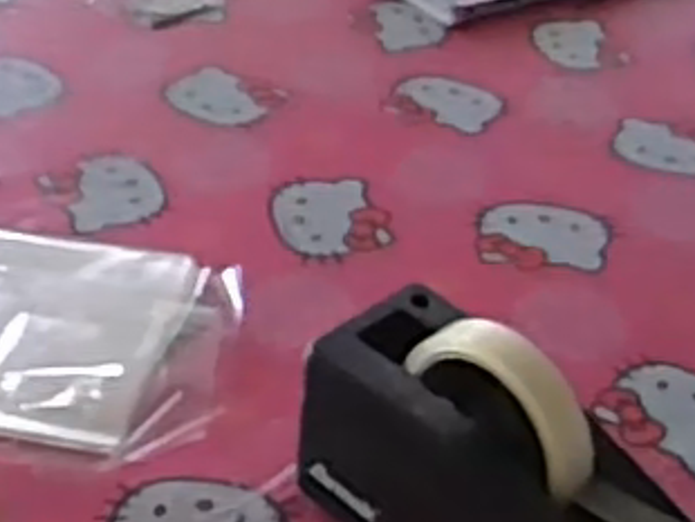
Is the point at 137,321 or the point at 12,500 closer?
the point at 12,500

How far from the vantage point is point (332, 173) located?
87.5cm

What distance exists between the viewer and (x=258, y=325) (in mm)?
742

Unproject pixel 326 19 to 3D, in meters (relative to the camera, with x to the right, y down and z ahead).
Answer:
(-0.017, -0.186, 1.054)

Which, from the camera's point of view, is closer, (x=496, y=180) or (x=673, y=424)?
(x=673, y=424)

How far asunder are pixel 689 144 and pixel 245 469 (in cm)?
43.5

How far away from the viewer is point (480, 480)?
55.5 centimetres

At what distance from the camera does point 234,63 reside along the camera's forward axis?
98.9 centimetres

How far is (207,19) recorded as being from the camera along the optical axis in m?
1.044

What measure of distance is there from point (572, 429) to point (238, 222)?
32.9 cm

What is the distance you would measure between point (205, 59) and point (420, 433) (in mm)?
496

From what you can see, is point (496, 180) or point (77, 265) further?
point (496, 180)

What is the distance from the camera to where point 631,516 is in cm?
53.5

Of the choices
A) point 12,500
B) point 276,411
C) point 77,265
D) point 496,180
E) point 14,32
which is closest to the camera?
point 12,500

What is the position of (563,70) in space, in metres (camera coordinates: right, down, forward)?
(0.161, -0.141, 1.020)

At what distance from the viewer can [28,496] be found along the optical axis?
24.57 inches

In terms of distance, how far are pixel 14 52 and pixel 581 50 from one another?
1.380ft

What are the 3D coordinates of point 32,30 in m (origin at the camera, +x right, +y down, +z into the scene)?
(-0.232, -0.170, 1.005)

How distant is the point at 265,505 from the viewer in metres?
0.638

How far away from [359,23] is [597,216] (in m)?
0.295

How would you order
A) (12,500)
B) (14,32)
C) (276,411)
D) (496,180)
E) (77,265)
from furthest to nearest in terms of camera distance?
(14,32) > (496,180) > (77,265) > (276,411) > (12,500)

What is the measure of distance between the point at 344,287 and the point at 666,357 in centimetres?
18.4

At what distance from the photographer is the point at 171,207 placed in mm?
834
